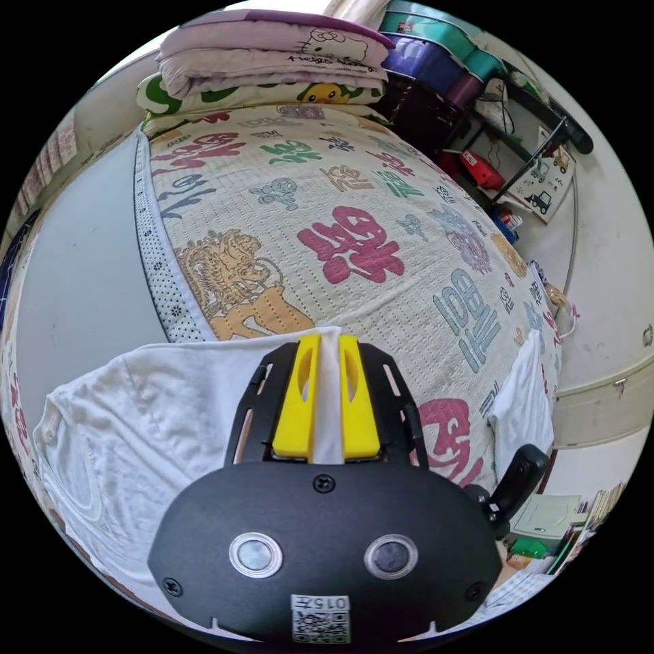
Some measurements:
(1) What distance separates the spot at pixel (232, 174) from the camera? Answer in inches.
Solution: about 9.2 inches
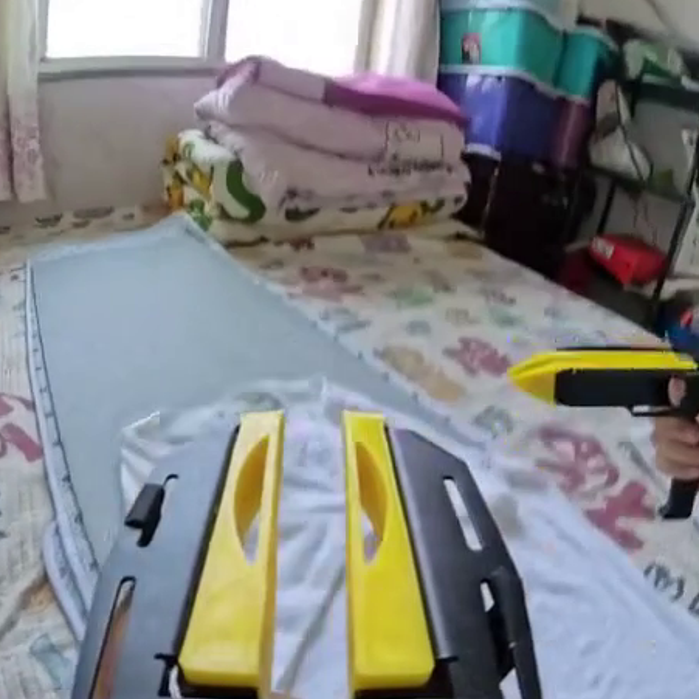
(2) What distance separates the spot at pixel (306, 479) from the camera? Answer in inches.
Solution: about 19.7 inches
